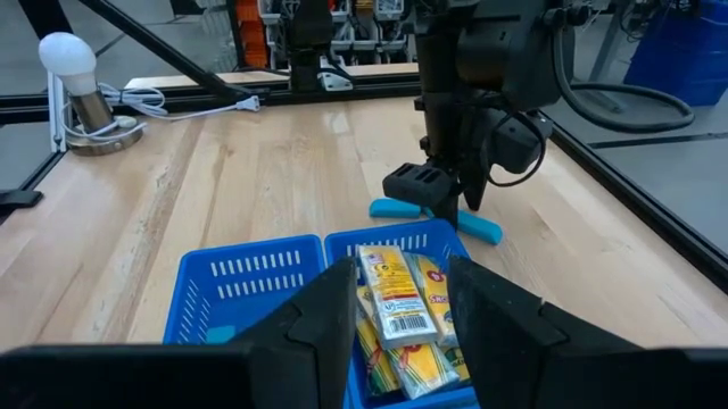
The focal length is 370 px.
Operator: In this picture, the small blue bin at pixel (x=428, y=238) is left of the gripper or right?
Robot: Right
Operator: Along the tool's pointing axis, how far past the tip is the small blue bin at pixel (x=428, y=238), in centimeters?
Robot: 21.0 centimeters
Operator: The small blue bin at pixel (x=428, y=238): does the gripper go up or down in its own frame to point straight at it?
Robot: Down
